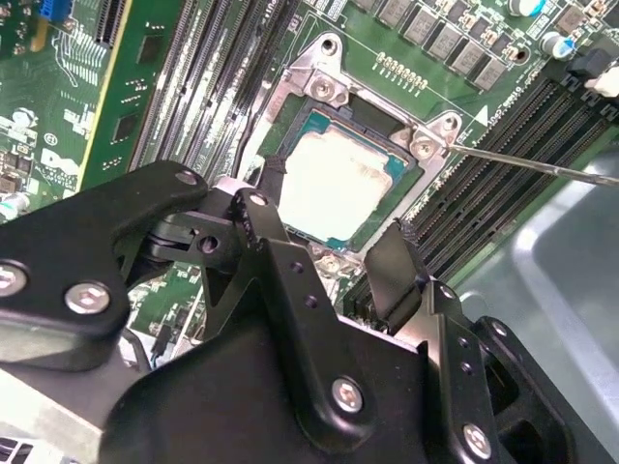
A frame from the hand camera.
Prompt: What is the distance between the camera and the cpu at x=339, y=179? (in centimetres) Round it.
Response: About 16 centimetres

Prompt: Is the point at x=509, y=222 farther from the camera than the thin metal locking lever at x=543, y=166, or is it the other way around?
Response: The point at x=509, y=222

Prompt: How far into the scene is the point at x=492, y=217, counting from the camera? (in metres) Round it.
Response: About 0.18 metres

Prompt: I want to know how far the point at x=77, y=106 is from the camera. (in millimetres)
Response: About 150 millimetres

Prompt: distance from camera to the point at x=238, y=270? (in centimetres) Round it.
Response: About 10 centimetres

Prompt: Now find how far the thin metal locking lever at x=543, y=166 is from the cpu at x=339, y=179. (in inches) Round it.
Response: About 3 inches

